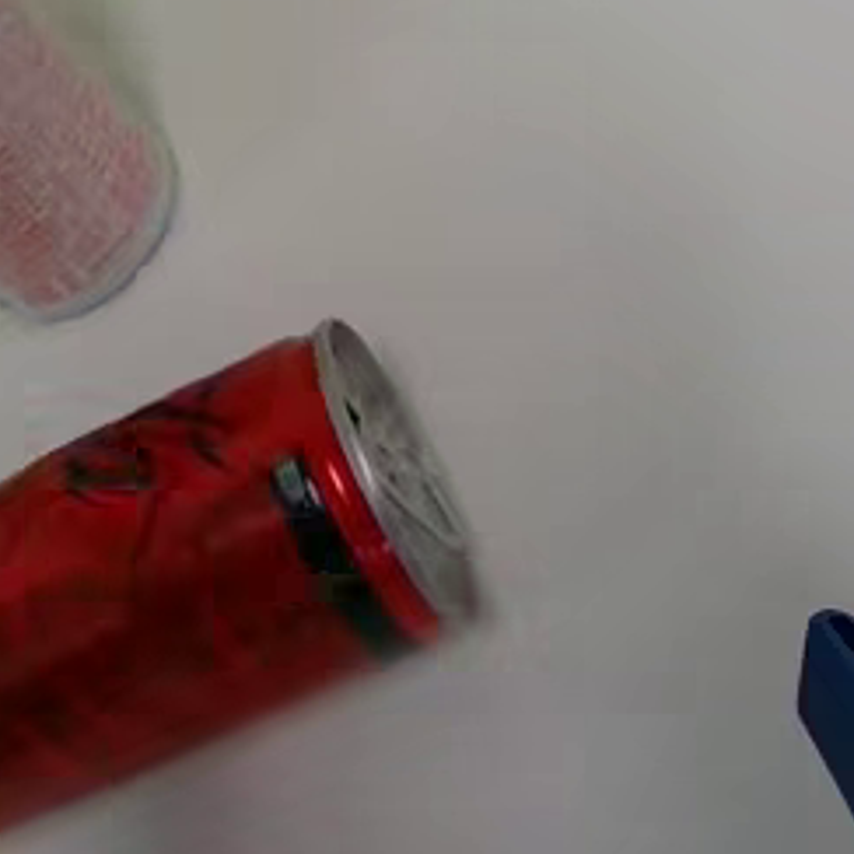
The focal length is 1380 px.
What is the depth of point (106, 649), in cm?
19.5
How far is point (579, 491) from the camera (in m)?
0.231
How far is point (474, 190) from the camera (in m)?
0.270
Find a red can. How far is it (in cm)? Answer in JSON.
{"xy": [278, 526], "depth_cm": 19.0}
